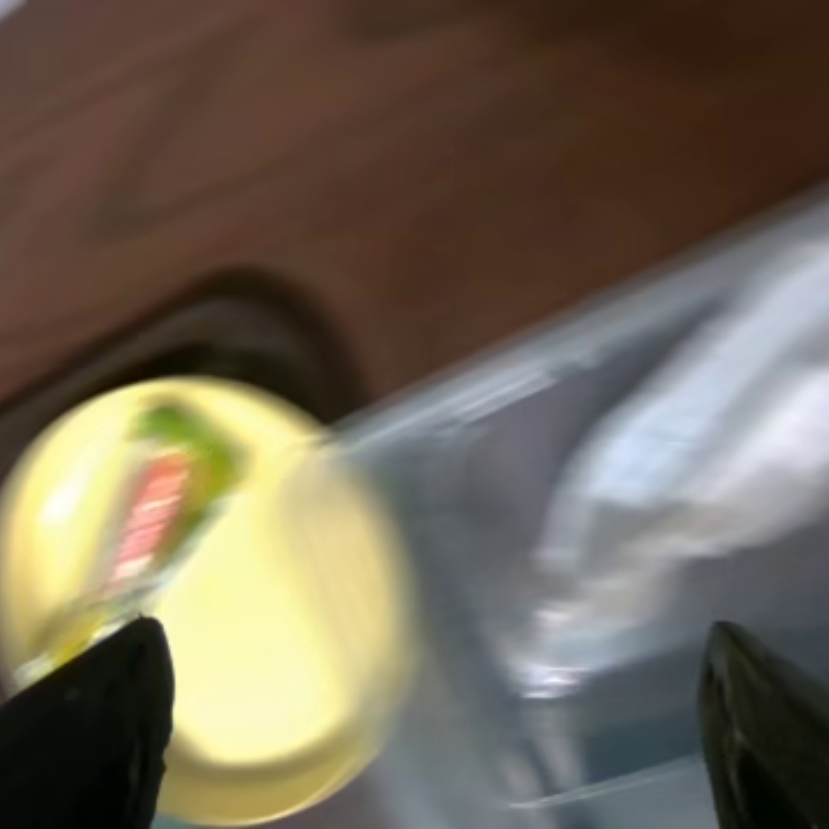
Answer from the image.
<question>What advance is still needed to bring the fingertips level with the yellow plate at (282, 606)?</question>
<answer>approximately 7.0 inches</answer>
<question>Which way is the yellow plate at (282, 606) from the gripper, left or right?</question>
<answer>left</answer>
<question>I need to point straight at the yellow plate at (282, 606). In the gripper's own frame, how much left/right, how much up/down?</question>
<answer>2.4 inches left / 5.2 inches down</answer>
